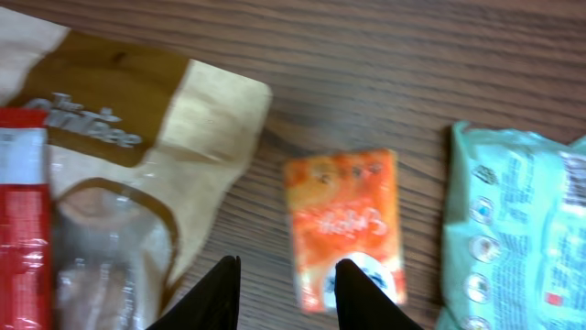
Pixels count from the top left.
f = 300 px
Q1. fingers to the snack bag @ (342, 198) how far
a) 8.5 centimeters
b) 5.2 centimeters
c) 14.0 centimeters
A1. b)

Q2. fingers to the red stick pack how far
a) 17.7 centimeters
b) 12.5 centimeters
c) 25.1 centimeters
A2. b)

